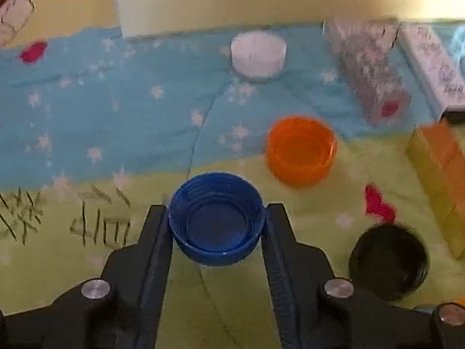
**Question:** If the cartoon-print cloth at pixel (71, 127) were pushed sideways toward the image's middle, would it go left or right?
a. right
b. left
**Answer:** a

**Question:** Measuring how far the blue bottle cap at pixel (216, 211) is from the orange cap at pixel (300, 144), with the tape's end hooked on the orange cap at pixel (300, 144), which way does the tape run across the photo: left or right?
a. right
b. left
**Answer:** b

